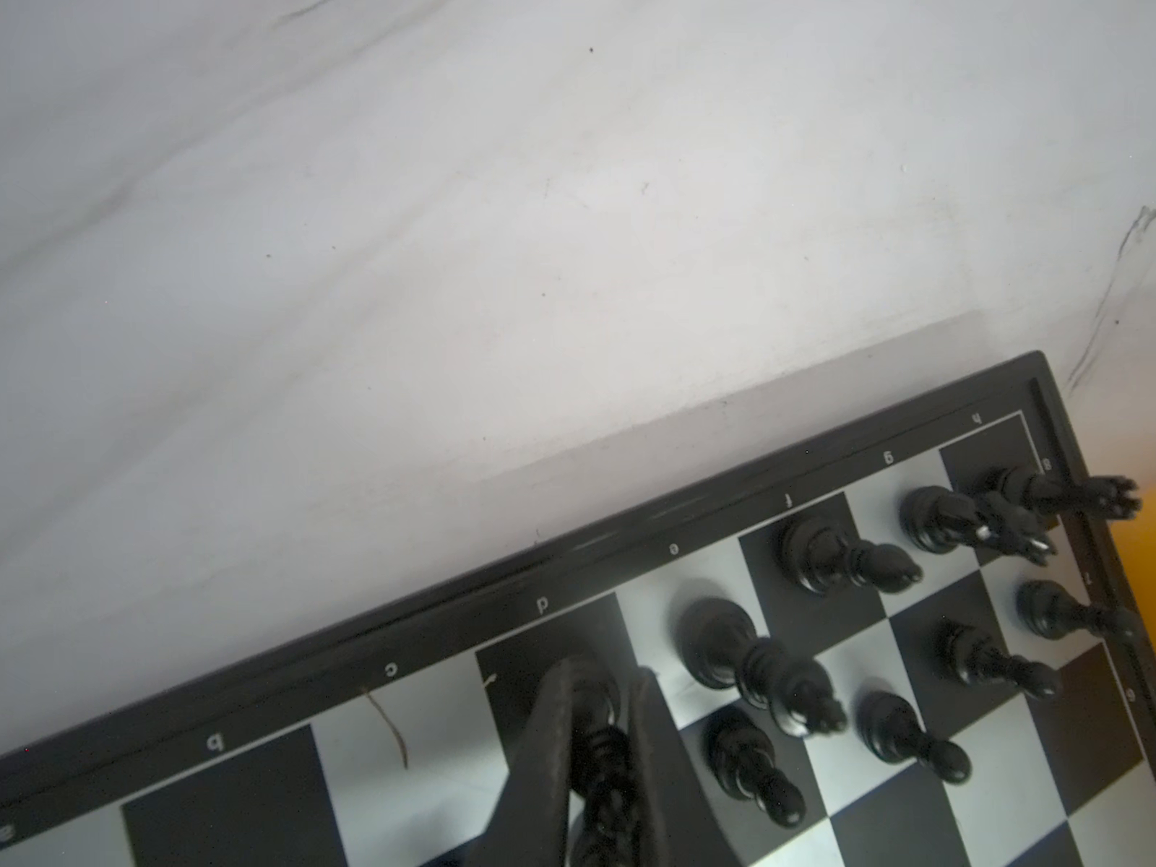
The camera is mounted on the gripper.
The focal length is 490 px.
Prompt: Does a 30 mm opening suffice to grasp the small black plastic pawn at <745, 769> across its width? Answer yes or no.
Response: Yes

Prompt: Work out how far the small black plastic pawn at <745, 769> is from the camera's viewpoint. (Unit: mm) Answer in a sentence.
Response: The small black plastic pawn at <745, 769> appears at a camera distance of 114 mm.

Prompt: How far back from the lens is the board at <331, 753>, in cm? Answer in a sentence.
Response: Seen from the camera, the board at <331, 753> lies at a depth of 10.4 cm.

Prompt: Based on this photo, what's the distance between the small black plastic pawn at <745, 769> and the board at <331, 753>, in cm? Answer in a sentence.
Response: The distance of the small black plastic pawn at <745, 769> from the board at <331, 753> is about 9.3 cm.

